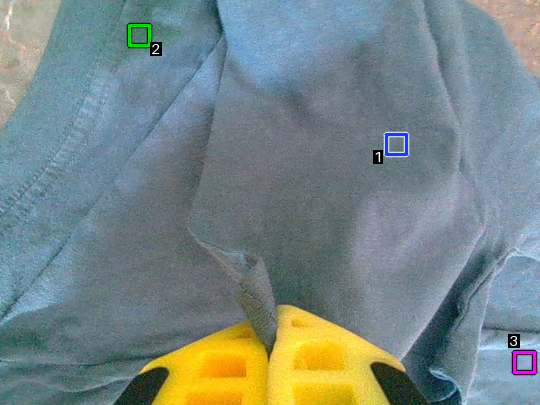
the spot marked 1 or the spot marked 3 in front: the spot marked 1
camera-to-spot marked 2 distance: 13 cm
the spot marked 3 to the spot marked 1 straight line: 26 cm
